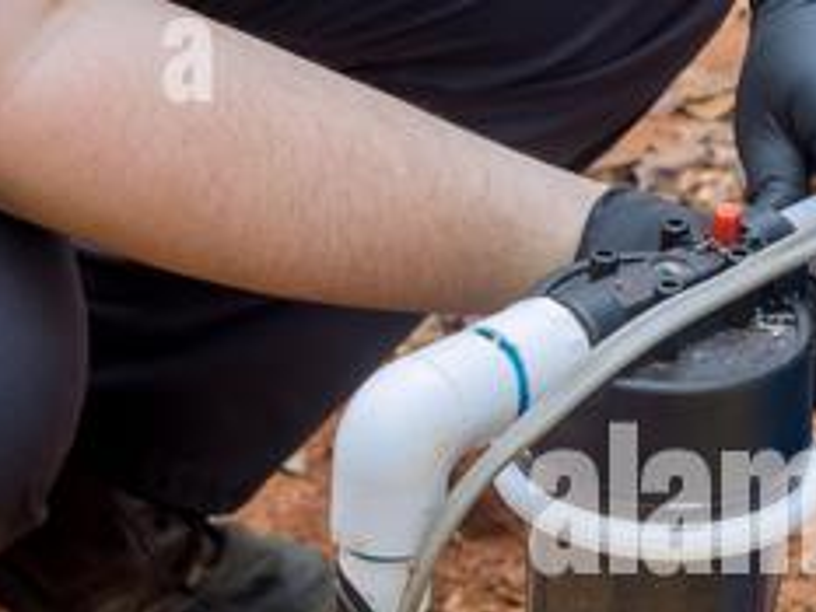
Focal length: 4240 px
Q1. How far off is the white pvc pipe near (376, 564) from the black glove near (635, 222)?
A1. It comes to 0.32 metres.

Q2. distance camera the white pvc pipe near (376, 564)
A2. About 1.82 metres.

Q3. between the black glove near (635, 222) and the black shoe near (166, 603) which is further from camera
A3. I think the black shoe.

